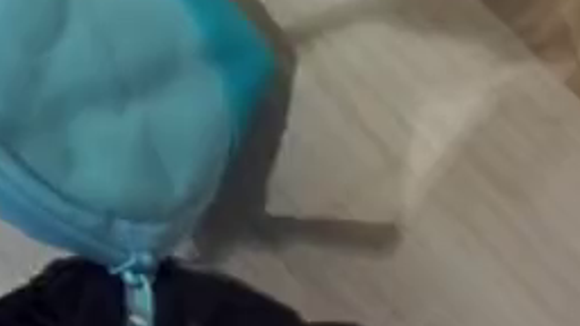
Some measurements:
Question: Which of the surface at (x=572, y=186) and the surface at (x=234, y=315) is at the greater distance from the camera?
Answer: Probably the surface at (x=572, y=186).

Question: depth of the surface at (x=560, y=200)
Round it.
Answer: Maybe 0.25 metres.

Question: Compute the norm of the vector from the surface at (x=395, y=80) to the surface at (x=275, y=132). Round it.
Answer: 0.04 metres

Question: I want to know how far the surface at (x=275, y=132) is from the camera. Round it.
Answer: Depth: 0.25 metres.

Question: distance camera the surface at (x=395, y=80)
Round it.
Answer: Close to 0.25 metres.

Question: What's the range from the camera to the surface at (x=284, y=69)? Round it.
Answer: I'd say 0.25 metres.

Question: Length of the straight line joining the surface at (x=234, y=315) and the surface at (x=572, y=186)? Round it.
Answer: It comes to 0.13 metres.

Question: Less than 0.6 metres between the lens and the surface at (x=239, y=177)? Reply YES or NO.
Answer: YES.

